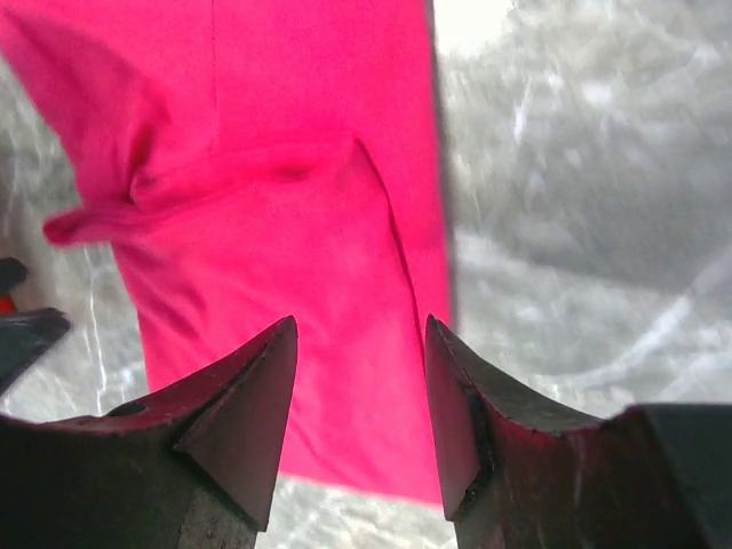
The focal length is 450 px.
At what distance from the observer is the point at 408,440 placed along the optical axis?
223mm

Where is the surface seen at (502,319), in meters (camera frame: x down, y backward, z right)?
(0.019, -0.183, 0.052)

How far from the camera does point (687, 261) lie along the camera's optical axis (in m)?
0.14

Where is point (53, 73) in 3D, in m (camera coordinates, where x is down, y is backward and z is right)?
(-0.090, -0.201, -0.145)

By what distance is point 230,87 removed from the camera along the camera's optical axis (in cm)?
16.7

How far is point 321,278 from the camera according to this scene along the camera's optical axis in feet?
0.62

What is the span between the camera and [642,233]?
0.14 meters

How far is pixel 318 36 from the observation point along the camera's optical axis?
0.15 meters

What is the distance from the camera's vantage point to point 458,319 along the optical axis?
0.19 m

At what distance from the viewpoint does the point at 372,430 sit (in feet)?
0.75

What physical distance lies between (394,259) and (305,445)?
0.427 ft

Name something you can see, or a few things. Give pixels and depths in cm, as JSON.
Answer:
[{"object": "t-shirt", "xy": [286, 172], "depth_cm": 17.4}]

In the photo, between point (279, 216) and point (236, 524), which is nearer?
point (236, 524)

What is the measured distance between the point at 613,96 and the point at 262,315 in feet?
0.54

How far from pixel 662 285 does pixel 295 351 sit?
0.12m

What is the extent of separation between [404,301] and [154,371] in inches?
7.00

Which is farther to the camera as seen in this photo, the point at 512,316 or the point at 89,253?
the point at 89,253

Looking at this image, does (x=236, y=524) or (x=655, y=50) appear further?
(x=655, y=50)
